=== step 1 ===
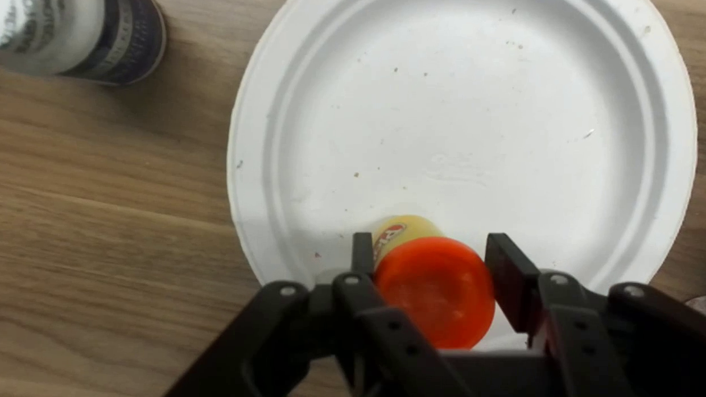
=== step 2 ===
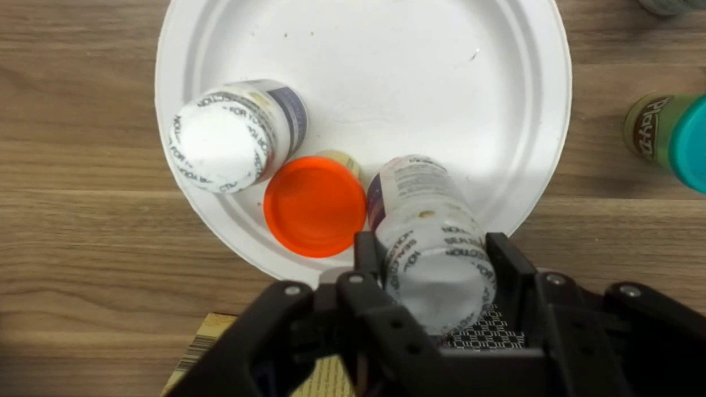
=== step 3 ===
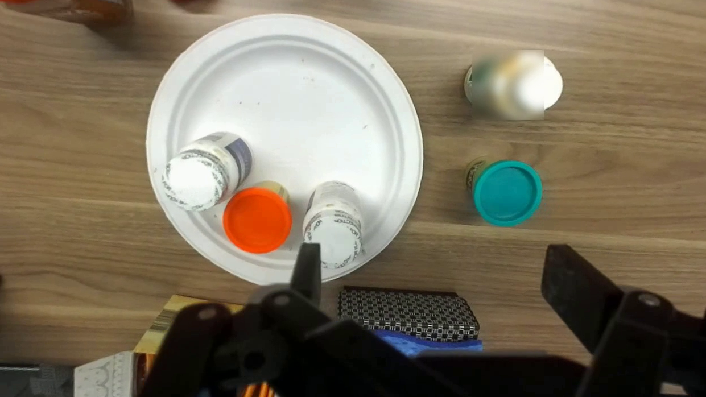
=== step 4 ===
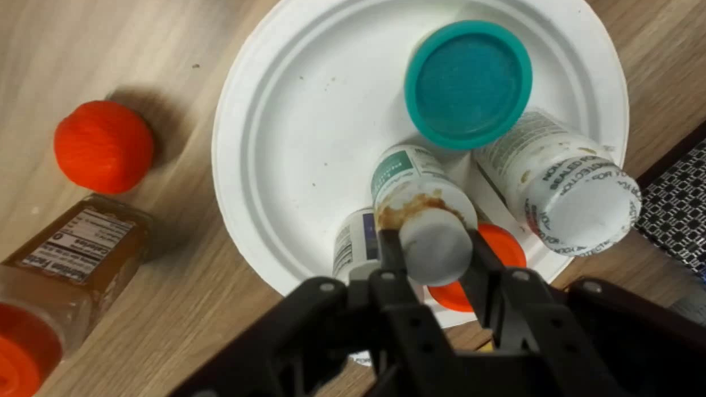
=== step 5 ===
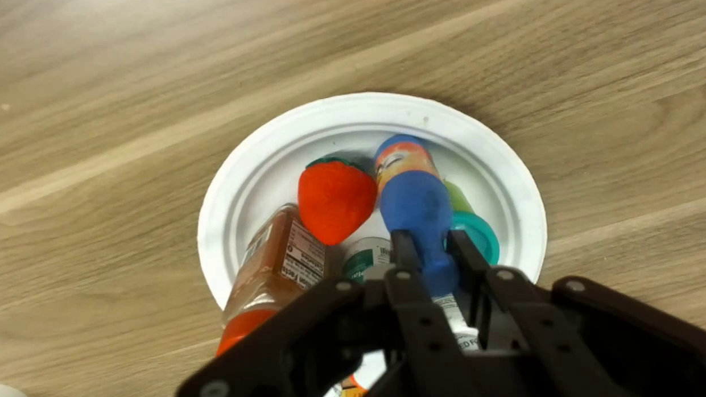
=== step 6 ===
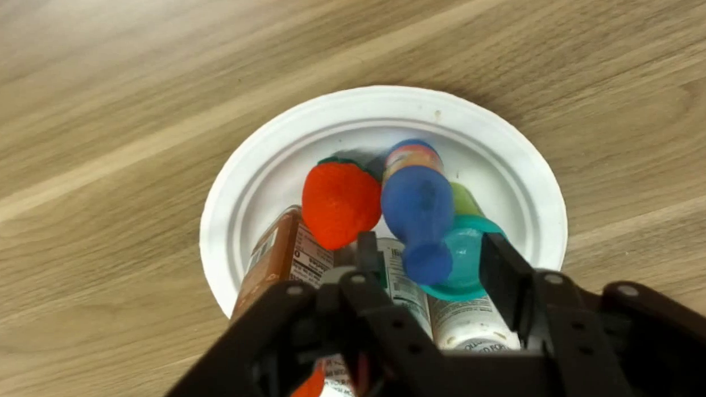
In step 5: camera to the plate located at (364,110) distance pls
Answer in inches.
9
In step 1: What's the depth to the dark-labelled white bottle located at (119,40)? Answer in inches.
6
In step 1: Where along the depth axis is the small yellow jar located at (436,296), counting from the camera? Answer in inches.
6
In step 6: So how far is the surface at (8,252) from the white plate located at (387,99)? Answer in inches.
11
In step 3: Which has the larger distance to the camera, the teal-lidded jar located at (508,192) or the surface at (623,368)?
teal-lidded jar located at (508,192)
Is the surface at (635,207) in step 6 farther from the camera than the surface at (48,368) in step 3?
No
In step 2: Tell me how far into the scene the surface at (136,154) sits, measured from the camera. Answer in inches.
10
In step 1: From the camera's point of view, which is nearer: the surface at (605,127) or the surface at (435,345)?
surface at (435,345)
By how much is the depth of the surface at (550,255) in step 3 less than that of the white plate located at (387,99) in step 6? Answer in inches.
2
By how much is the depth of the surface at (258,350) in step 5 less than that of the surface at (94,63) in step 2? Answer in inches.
6
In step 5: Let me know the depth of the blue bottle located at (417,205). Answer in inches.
7
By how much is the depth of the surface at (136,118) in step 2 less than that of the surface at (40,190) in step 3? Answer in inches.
4
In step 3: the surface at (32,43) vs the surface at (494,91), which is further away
surface at (32,43)
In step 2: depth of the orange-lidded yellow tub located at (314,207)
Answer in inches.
8
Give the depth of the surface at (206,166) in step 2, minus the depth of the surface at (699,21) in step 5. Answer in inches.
-2
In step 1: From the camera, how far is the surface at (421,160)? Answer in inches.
8
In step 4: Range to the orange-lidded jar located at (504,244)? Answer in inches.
8
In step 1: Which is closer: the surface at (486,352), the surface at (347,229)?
surface at (486,352)
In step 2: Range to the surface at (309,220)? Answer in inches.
8
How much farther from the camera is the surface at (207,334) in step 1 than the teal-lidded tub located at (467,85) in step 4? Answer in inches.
2
